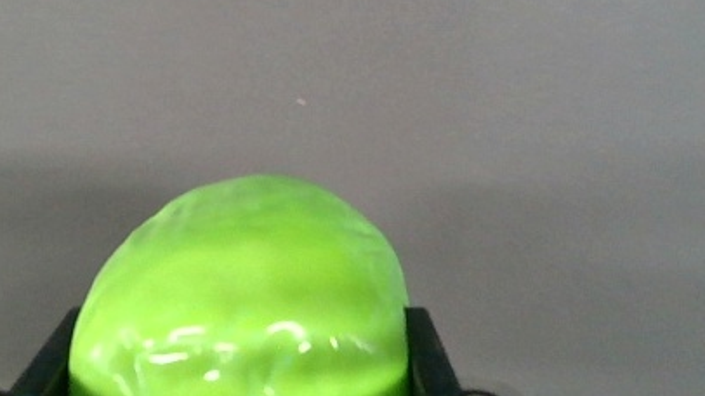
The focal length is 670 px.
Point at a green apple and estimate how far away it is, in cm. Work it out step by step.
Position in the image: (237, 349)
Opposite edges: (72, 349), (405, 349)
Span in the image = 405 − 72 = 333 px
Actual span ≈ 6.3 cm
Depth = focal length × actual span / span in the image = 670 × 6.3 / 333 = 12.7 cm
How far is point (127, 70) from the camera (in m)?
0.284
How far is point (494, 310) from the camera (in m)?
0.293
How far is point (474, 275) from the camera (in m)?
0.291
